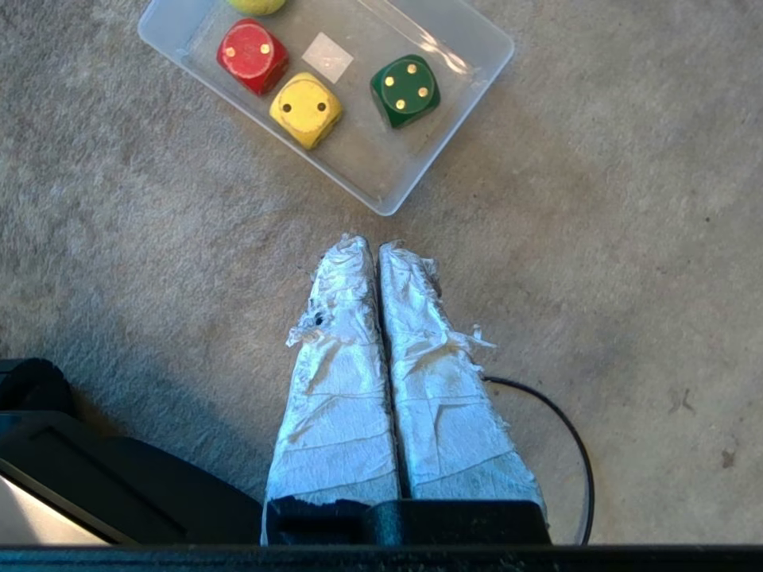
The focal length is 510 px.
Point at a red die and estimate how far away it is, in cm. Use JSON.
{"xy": [251, 50], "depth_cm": 44.1}
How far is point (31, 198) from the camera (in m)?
0.520
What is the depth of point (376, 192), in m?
0.505
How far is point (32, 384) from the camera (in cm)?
48.1
